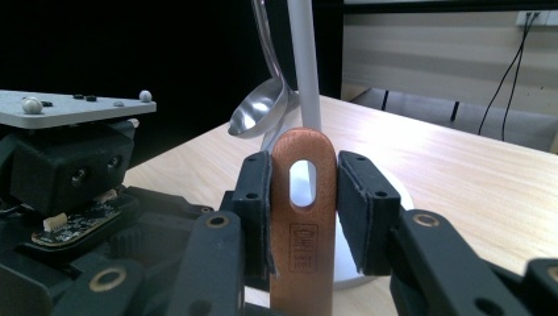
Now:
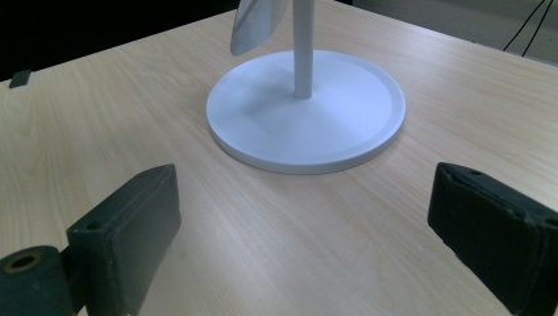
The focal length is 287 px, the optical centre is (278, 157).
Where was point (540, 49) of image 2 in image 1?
[520, 103]
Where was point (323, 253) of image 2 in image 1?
out of view
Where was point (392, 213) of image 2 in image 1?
out of view
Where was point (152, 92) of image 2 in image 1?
hidden
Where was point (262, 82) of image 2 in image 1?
hidden
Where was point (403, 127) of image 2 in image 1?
hidden
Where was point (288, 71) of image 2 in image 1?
[302, 180]
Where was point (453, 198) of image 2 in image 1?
on the gripper
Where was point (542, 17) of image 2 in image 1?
[514, 78]
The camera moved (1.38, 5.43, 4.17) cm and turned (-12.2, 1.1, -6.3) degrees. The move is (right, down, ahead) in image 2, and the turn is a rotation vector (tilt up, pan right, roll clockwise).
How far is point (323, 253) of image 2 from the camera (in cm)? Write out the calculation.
In image 1: out of view, so can't triangulate
Depth by eye ≈ 19.3 cm
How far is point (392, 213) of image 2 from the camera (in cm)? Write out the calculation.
In image 1: out of view, so can't triangulate
Depth by eye ≈ 21.1 cm
